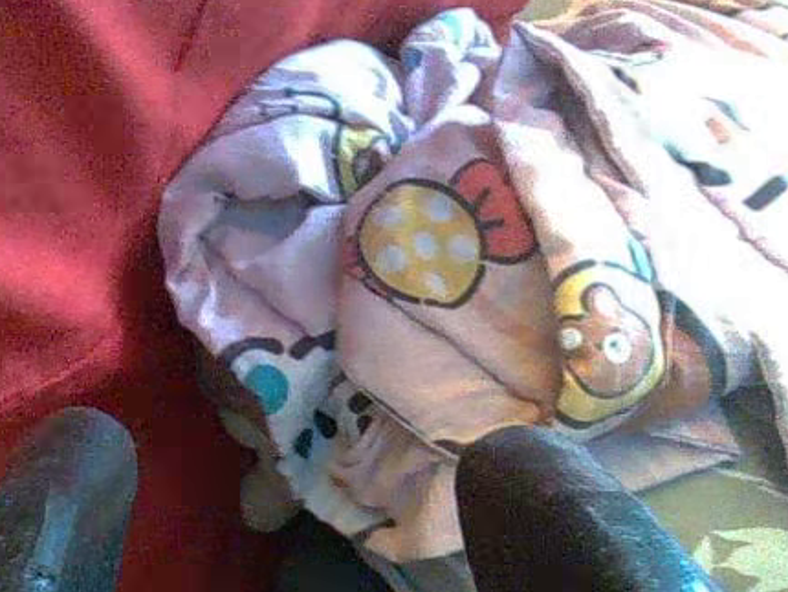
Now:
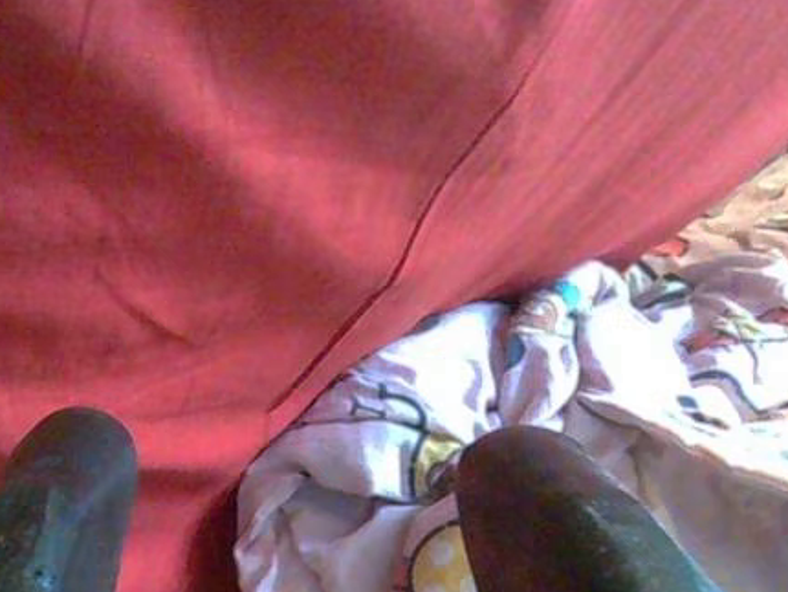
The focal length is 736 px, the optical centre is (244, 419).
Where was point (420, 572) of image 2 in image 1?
[369, 241]
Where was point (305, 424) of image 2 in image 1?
[214, 138]
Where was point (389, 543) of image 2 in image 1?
[328, 239]
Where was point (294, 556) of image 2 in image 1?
[230, 278]
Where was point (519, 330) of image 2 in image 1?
[411, 45]
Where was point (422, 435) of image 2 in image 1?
[339, 125]
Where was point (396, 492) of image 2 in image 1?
[324, 187]
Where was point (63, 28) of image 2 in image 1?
out of view
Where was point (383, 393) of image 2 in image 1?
[290, 91]
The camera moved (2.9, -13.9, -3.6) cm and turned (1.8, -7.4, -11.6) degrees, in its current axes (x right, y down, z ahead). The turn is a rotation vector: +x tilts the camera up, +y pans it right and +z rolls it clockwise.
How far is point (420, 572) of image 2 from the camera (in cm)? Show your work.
In image 1: (369, 241)
Lens distortion: small
Corrected for the turn = (369, 241) rotated by (-1.8, 7.4, 11.6) degrees = (500, 299)
Disparity in y = 299 − 572 = -273 px
Pixels from centre = 299 − 419 = -120 px
Depth = (focal length × move down − pixels from centre × move ahead) / disparity = (736 × (-13.9) − (-120) × (-3.6)) / (-273) = (-10230.4 − 432) / (-273) = -10662.4 / (-273) = 39.1 cm
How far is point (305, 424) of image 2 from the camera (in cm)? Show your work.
In image 1: (214, 138)
Lens distortion: small
Corrected for the turn = (214, 138) rotated by (-1.8, 7.4, 11.6) degrees = (363, 171)
Disparity in y = 171 − 424 = -253 px
Pixels from centre = 171 − 419 = -248 px
Depth = (focal length × move down − pixels from centre × move ahead) / disparity = (736 × (-13.9) − (-248) × (-3.6)) / (-253) = (-10230.4 − 892.8) / (-253) = -11123.2 / (-253) = 44.0 cm
